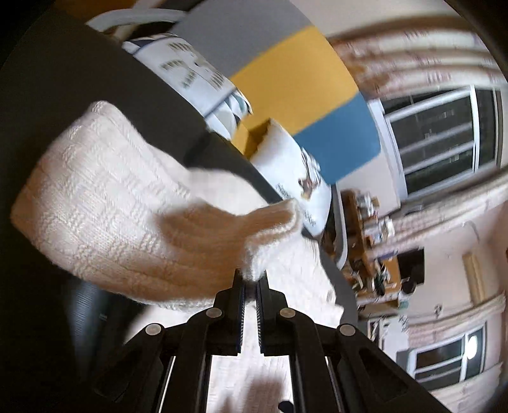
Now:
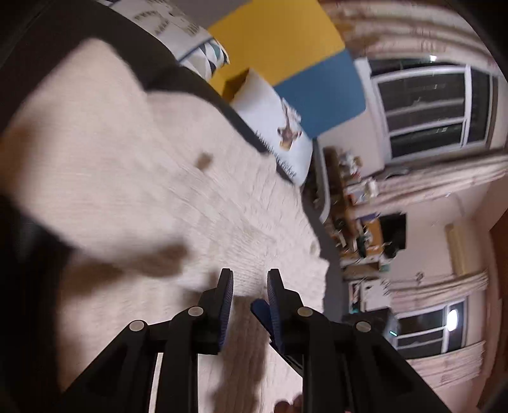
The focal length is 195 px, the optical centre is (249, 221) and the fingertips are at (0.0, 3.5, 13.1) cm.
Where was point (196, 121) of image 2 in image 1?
[233, 199]
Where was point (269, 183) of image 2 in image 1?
[292, 245]
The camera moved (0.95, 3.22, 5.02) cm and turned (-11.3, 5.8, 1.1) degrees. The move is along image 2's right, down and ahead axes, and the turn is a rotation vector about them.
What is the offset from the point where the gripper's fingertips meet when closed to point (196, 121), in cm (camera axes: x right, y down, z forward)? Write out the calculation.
Match in image 1: (233, 199)
Lens distortion: too large to triangulate
Depth ≈ 18.9 cm
Right of the camera ≈ -5.9 cm
Down from the camera ≈ -11.0 cm
From the fingertips = (right, down, depth) - fingertips = (-5.9, -11.0, 18.9) - (0.0, 3.5, 13.1) = (-5.9, -14.5, 5.8) cm
Between the fingers? no
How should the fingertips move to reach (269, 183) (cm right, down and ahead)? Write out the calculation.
Match in image 1: (292, 245)
Lens distortion: small
Corrected for the turn = (292, 245) rotated by (11.3, -5.8, -1.1) degrees = (272, 206)
Parallax in y = 206 - 183 = 23 px
Pixels from centre = 206 - 221 = -15 px
Depth = (focal length · move down - pixels from centre · move ahead) / parallax = (195 · 3.22 - (-15) · 5.02) / 23 = (627.9 - (-75.3)) / 23 = 703.2 / 23 = 30.6 cm
Right of the camera = (x - centre x) · depth / focal length = (269 - 249) · 30.6 / 195 = 3.1 cm
Down from the camera = (y - centre y) · depth / focal length = (183 - 221) · 30.6 / 195 = -6.0 cm
From the fingertips = (right, down, depth) - fingertips = (3.1, -6.0, 30.6) - (0.0, 3.5, 13.1) = (3.1, -9.5, 17.5) cm
Between the fingers? no
